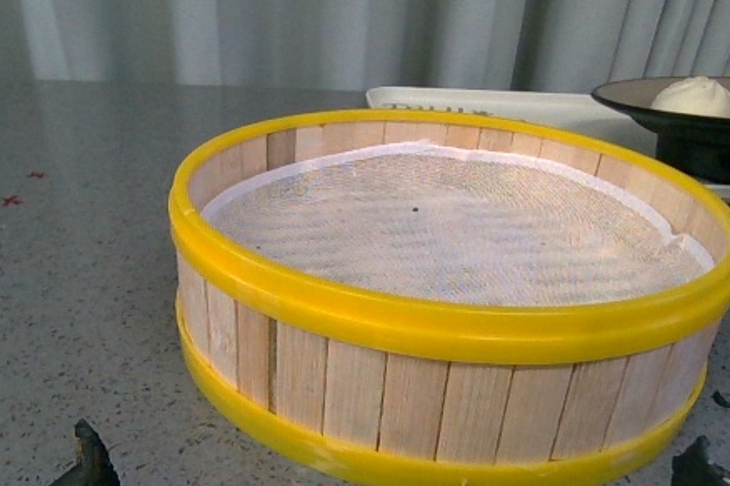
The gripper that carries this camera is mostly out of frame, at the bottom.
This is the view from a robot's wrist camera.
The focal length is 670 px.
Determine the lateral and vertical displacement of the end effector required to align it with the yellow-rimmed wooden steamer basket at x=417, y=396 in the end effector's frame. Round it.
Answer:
You'd move 2 centimeters right and 4 centimeters down.
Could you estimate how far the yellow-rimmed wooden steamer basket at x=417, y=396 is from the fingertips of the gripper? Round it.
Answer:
Estimated at 9 centimeters.
